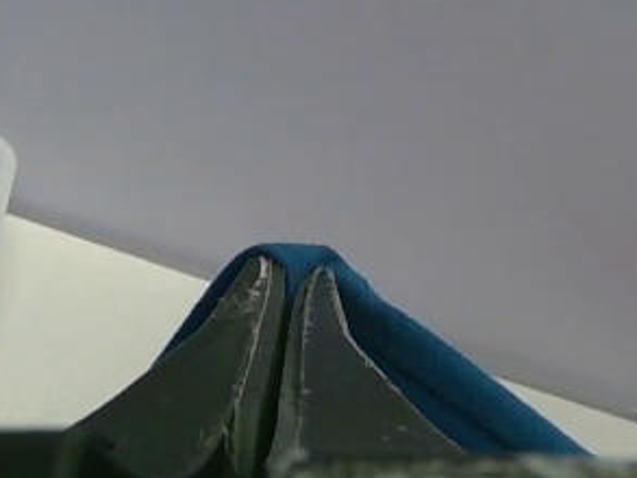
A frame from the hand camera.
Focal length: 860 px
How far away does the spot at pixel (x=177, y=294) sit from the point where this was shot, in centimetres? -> Approximately 89.3 centimetres
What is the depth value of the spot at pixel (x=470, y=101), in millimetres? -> Approximately 791 millimetres
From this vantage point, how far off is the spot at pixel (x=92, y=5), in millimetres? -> Approximately 715 millimetres
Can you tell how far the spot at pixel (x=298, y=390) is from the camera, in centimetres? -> Approximately 9.1 centimetres
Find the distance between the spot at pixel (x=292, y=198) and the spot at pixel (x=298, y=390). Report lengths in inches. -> Approximately 30.8 inches
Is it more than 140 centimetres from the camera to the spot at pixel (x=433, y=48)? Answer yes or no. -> No
